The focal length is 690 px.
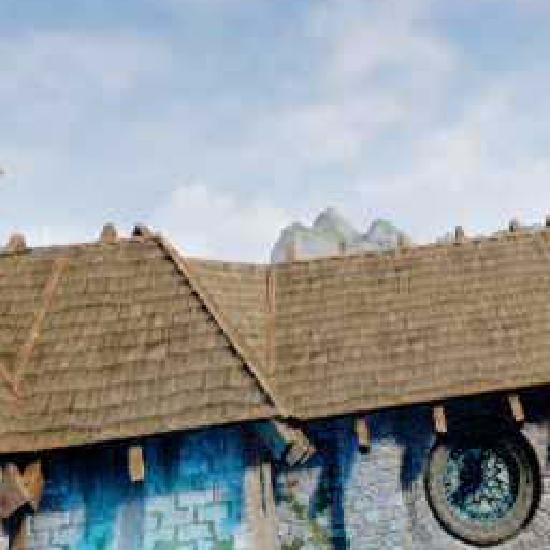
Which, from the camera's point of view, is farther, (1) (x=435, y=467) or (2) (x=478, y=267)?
(2) (x=478, y=267)

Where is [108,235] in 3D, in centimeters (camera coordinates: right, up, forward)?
(-274, 79, 1282)

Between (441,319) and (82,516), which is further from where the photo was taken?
(441,319)

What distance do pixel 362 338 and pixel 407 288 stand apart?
1.51 meters

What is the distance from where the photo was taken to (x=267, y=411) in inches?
375

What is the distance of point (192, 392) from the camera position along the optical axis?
32.9 ft

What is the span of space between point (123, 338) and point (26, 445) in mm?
1902

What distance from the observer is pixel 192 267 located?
13.9 meters

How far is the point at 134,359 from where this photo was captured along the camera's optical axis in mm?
10604

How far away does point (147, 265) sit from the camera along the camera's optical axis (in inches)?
472

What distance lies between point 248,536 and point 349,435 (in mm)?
3217

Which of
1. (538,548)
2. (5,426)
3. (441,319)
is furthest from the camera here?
(441,319)

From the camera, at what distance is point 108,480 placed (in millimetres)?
10144

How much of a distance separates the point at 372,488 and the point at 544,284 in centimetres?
506

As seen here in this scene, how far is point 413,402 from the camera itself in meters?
12.1

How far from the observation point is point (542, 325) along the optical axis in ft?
41.9

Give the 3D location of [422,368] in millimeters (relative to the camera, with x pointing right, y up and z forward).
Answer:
(2733, -1645, 12647)

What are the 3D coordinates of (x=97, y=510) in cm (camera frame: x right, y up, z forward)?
(-207, -284, 1008)

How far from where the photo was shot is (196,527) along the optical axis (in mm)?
9875

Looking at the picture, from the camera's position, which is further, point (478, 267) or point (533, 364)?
point (478, 267)

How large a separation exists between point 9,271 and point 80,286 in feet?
4.25

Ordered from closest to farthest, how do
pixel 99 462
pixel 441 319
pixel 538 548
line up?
pixel 99 462 → pixel 538 548 → pixel 441 319

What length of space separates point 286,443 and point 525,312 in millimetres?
6150
